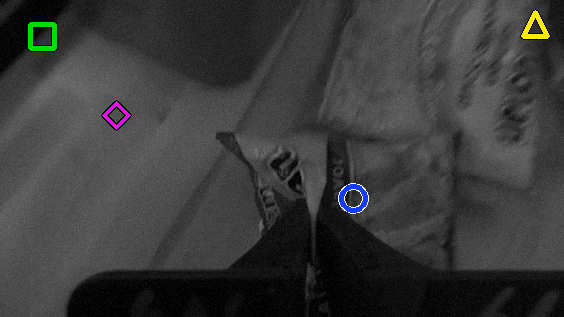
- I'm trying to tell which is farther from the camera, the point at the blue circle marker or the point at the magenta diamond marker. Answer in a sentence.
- The more distant is the point at the magenta diamond marker.
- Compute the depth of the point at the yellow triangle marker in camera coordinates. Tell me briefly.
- 15.5 cm from the camera.
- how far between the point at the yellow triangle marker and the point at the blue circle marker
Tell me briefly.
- About 14.7 cm apart.
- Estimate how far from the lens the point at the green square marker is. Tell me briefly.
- Maybe 17.0 cm.
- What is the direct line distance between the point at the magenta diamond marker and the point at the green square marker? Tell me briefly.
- Looks like 7.3 cm.
